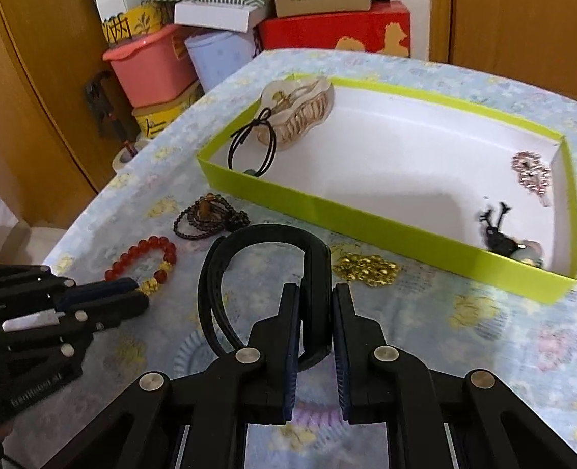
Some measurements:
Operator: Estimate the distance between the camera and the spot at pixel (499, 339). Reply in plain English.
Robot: Maybe 14.0cm.
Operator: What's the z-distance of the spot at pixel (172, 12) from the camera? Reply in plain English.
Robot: It's roughly 66.4cm from the lens.
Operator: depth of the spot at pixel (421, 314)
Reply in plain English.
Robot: Its depth is about 16.2cm.
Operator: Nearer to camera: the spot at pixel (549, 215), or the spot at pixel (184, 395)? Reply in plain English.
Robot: It's the spot at pixel (184, 395).
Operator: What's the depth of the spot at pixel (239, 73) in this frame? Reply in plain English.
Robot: About 40.9cm.
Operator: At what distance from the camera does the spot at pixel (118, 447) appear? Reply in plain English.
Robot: It's about 5.3cm away.
